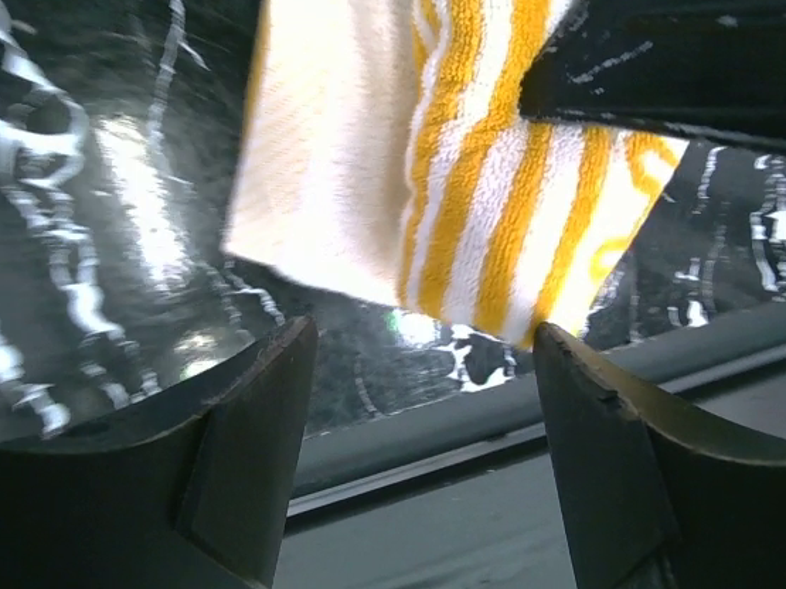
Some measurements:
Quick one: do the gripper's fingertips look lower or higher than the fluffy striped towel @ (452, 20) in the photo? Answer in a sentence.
In the photo, the gripper's fingertips appear lower than the fluffy striped towel @ (452, 20).
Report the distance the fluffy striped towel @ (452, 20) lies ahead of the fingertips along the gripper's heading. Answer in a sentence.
To be level with the fluffy striped towel @ (452, 20), the gripper must still advance 2.0 in.
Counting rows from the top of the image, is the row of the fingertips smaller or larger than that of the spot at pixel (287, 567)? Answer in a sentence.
The row number is smaller for the fingertips.
